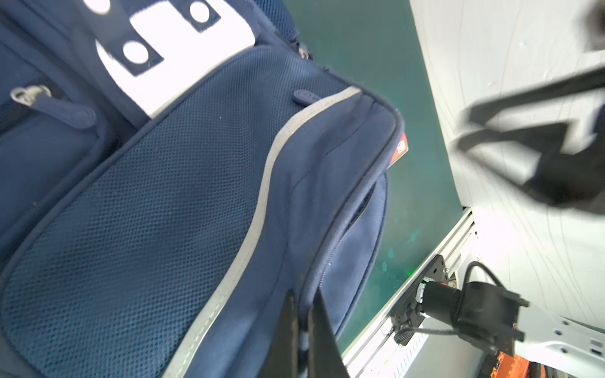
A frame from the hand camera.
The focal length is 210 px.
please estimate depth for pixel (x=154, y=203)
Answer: The depth is 0.131 m.
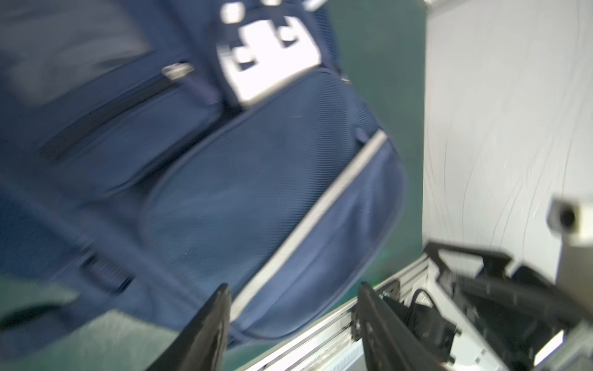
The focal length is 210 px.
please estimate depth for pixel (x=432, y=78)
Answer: The depth is 0.649 m.
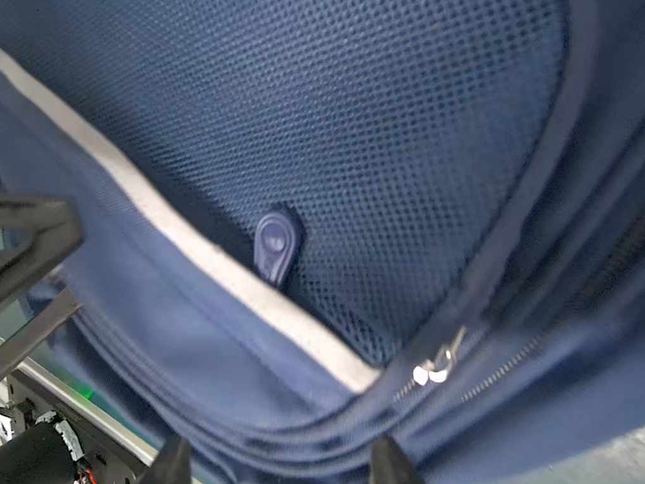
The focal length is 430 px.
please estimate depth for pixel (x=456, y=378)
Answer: The depth is 0.118 m.
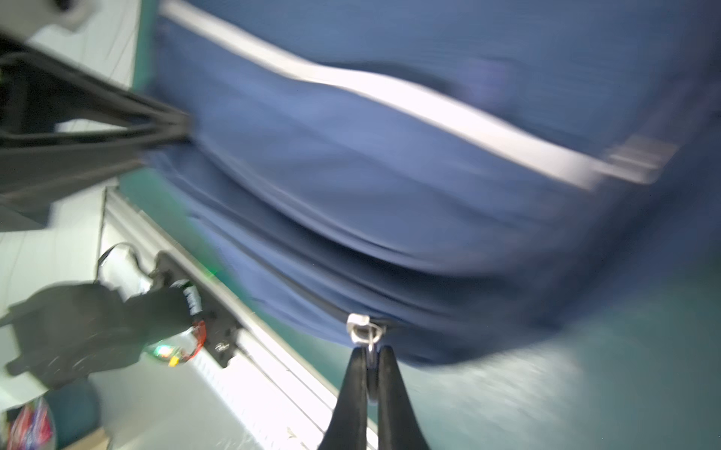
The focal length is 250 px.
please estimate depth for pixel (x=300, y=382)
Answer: The depth is 0.286 m.
